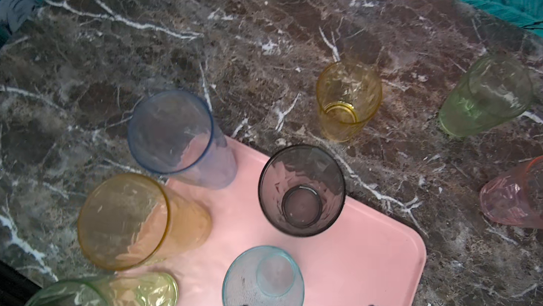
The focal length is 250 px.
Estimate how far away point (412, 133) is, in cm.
40.1
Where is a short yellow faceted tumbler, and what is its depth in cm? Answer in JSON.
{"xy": [168, 224], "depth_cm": 22.7}
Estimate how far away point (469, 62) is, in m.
0.43
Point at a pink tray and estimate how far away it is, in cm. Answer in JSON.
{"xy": [361, 263], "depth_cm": 35.7}
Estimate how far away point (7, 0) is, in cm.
44.9
